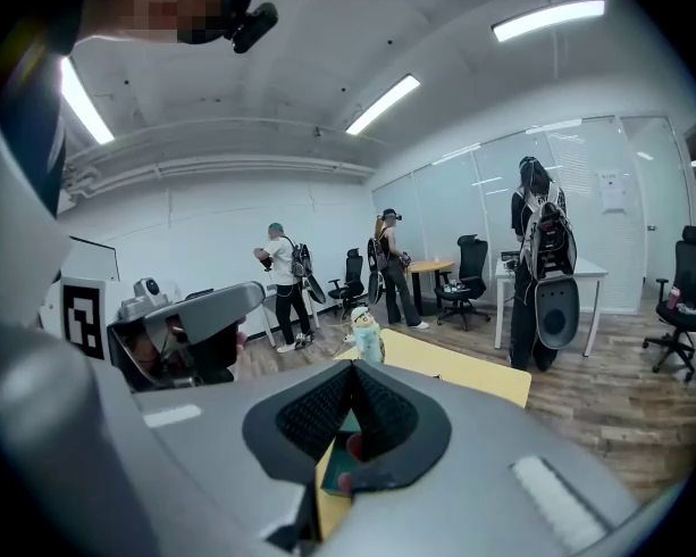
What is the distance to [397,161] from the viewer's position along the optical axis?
2.573 m

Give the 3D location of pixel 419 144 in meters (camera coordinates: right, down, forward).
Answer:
(1.120, -2.113, 2.164)

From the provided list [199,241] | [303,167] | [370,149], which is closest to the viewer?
[199,241]

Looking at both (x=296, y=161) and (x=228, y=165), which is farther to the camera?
(x=296, y=161)

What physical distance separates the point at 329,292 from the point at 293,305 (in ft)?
2.919

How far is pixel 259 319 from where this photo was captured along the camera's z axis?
2.464 metres

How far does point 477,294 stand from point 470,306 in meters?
0.275

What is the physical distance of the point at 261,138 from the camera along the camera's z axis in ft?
7.125

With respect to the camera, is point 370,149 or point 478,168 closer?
point 478,168

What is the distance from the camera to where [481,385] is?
0.326m

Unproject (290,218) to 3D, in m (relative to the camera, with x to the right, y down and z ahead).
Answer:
(-0.953, -0.974, 2.652)

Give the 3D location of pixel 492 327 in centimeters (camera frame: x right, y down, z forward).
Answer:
(159.1, 55.8, 151.7)

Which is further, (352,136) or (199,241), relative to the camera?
(352,136)

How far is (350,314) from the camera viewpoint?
285.5 cm

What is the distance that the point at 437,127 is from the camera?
1831 mm

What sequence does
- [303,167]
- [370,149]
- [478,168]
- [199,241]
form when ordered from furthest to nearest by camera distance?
[370,149] > [303,167] > [199,241] > [478,168]

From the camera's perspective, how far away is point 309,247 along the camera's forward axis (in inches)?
112.09

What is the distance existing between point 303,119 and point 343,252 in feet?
8.133

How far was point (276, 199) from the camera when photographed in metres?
2.513

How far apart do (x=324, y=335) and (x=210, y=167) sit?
2746 mm

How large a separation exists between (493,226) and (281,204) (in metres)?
3.107

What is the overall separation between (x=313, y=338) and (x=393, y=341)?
1.866 m

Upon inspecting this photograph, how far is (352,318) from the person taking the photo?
0.483 meters
